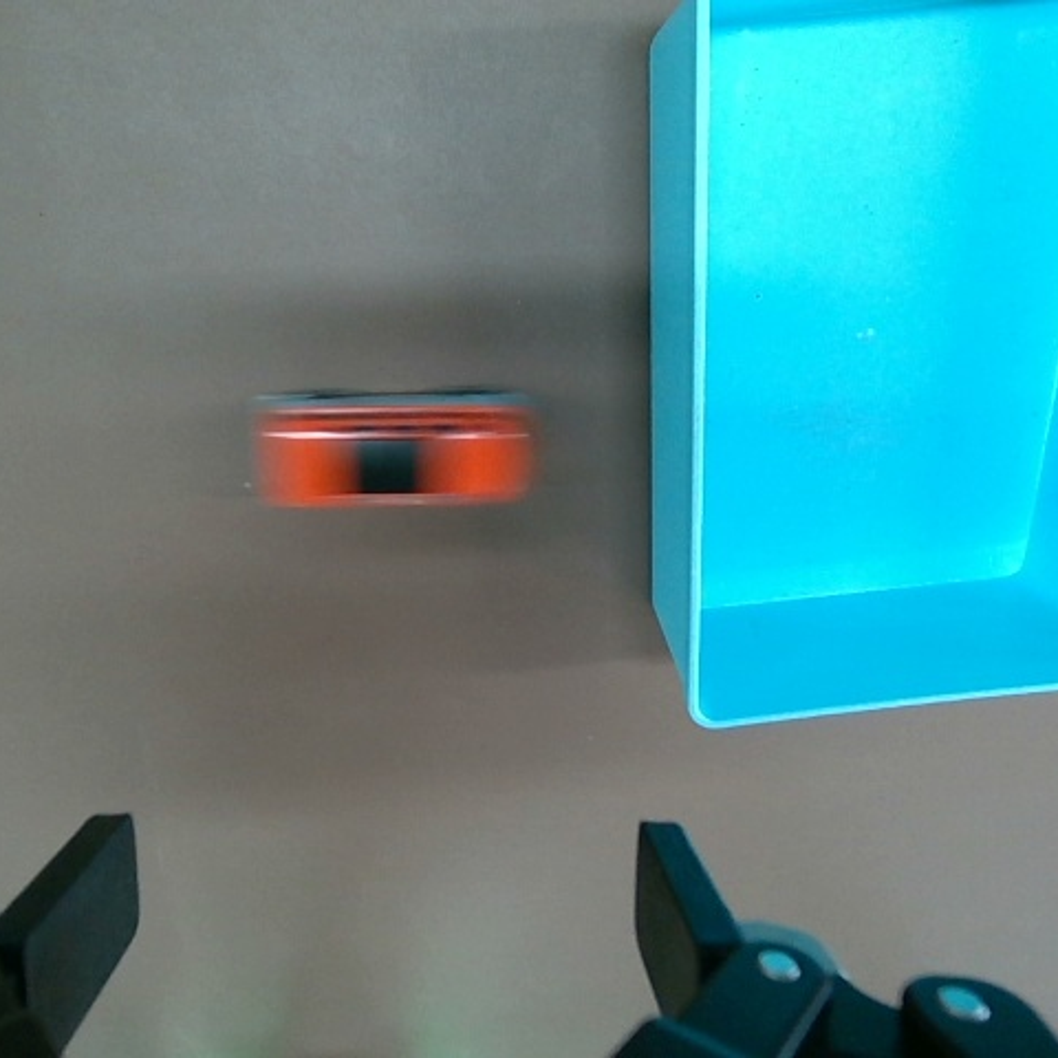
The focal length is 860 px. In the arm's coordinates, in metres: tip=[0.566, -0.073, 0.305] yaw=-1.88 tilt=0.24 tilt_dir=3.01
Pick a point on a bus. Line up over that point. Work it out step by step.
Bus: at (393, 457)
Where the gripper would land: (397, 467)
Gap right in the picture ≈ -0.002 m
Gap up in the picture ≈ 0.005 m
Picture right, in the arm's axes = (cos(yaw), sin(yaw)) = (cos(-1.88), sin(-1.88)) = (-0.304, -0.953)
Picture up, in the arm's axes = (-sin(yaw), cos(yaw)) = (0.953, -0.304)
Move = gap right × picture right + gap up × picture up = -0.002 × (-0.304, -0.953) + 0.005 × (0.953, -0.304) = (0.005, 0.000) m
New position = tip + move = (0.566, -0.073) + (0.005, 0.000) = (0.571, -0.073) m
Distance to move = √(0.005² + 0.000²) = 0.005 m
Lined up before moving (within 0.02 m)? 0.005 < 0.02, so yes
